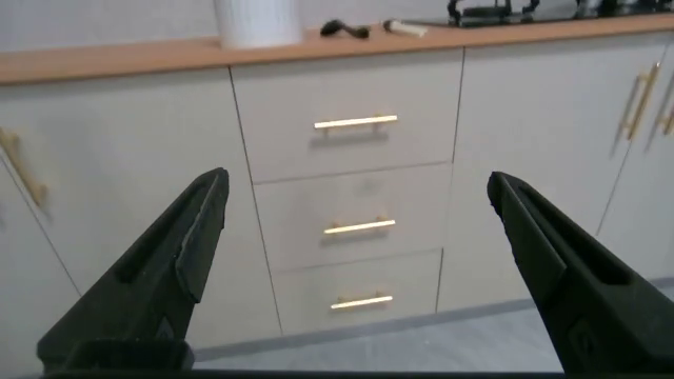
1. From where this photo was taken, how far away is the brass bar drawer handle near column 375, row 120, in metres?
About 0.65 metres.
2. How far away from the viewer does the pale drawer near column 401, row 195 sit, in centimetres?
About 75 centimetres.
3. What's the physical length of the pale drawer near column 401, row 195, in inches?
About 16 inches.
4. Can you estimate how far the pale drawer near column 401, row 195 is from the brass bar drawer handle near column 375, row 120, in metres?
About 0.19 metres.
